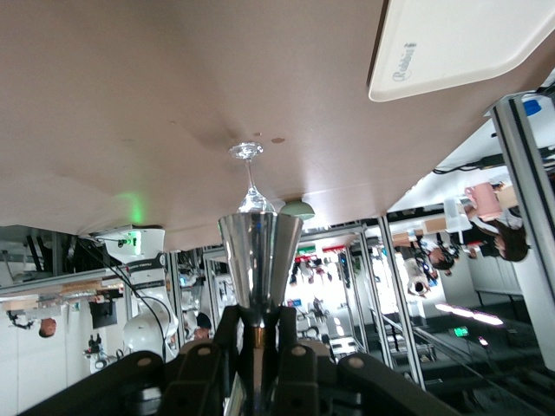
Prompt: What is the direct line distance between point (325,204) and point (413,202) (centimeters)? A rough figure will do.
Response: approximately 59 centimetres

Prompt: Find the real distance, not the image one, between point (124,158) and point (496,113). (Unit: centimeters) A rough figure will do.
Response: approximately 69 centimetres

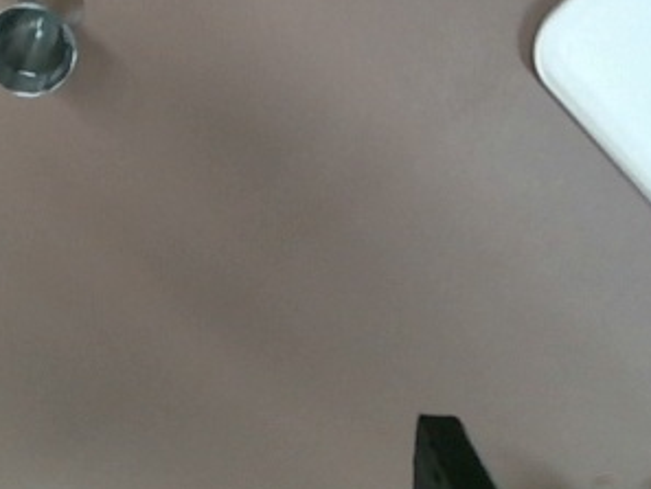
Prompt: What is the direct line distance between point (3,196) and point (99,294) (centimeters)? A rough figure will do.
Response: approximately 10 centimetres

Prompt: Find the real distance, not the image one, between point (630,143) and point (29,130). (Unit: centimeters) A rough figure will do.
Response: approximately 42 centimetres

